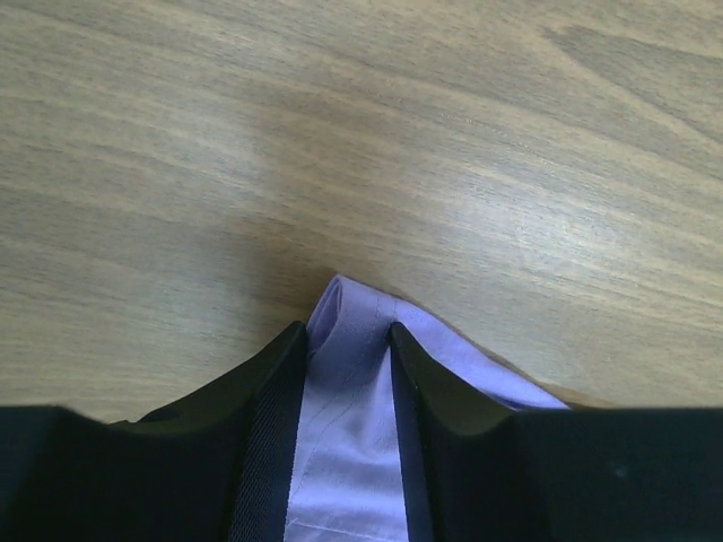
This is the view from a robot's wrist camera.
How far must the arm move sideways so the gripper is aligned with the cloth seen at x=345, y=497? Left: 0.001 metres.
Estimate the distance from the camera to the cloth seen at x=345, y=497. 0.166 metres.
